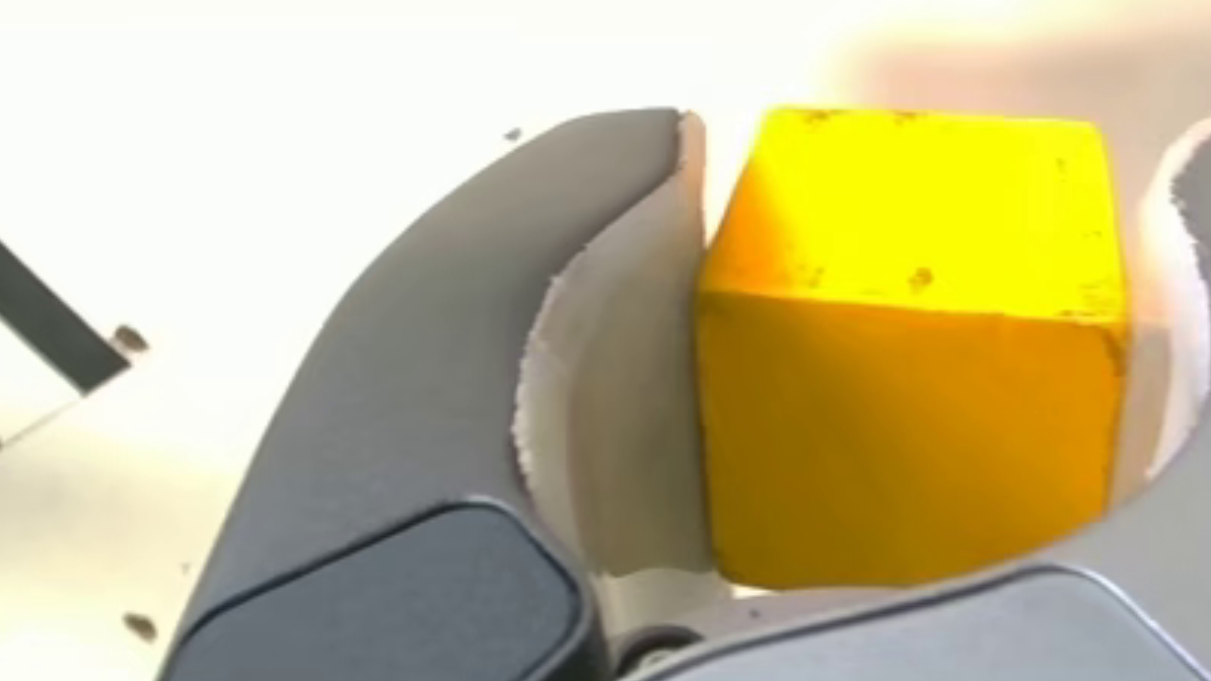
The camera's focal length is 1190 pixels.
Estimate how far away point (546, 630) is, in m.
0.066
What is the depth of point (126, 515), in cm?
29.5
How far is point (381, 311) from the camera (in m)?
0.090
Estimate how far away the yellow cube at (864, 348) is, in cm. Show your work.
Physical size ≈ 3.8 cm
Endpoints: (698, 348), (1124, 348)
Apparent size = 1124 - 698 = 426 px
Depth = focal length · physical size / apparent size = 1190 · 3.8 / 426 = 10.6 cm
